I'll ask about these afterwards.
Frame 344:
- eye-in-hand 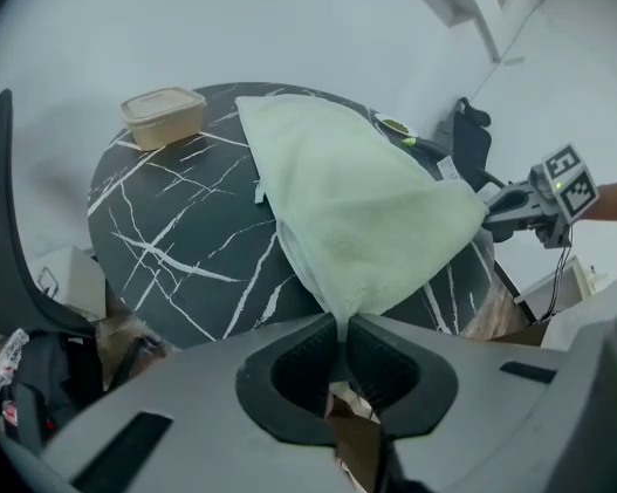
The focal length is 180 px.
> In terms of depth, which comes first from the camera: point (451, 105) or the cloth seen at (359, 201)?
the cloth seen at (359, 201)
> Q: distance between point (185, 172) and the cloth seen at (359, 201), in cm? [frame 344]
20.1cm
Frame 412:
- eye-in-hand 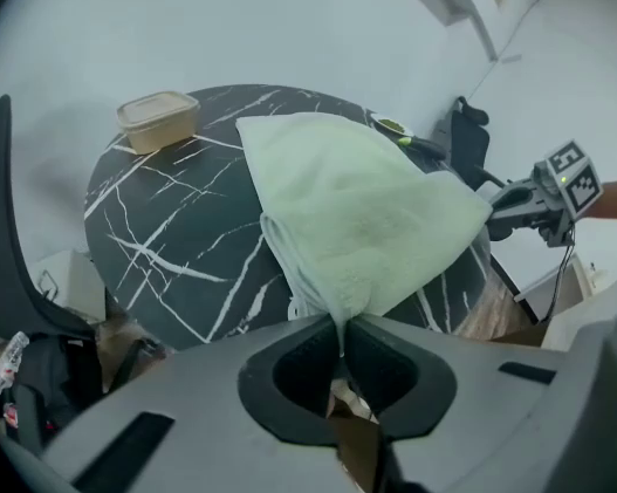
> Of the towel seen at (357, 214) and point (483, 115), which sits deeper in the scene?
point (483, 115)
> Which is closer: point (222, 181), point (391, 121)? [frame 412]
point (222, 181)
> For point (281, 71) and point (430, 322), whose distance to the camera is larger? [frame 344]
point (281, 71)
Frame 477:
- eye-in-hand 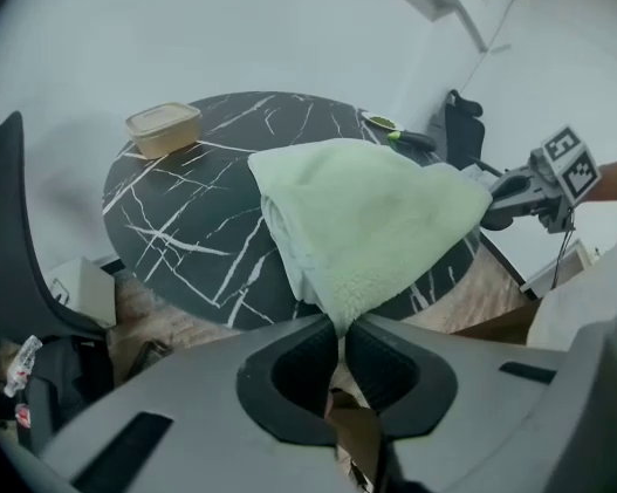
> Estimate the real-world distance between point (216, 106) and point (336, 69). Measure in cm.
62.2cm
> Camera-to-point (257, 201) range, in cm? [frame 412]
17.8cm
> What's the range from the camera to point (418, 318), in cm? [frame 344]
13.1cm
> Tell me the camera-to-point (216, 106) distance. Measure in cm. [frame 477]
39.3cm
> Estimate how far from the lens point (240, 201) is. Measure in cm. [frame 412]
17.5cm
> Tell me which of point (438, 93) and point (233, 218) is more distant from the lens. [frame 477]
point (438, 93)
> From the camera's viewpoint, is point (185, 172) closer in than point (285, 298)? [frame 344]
nope
